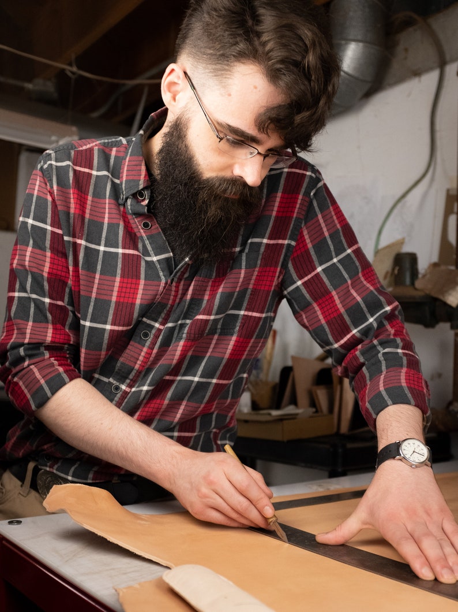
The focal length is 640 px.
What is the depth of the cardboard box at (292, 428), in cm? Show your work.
Edge pixels: (237, 431), (335, 425)
Physical size ≈ 35.6 cm
Size in the image = √((335 - 237)² + (431 - 425)²) = 98 px
Distance from the camera = focal length · physical size / size in the image = 640 · 35.6 / 98 = 232.5 cm
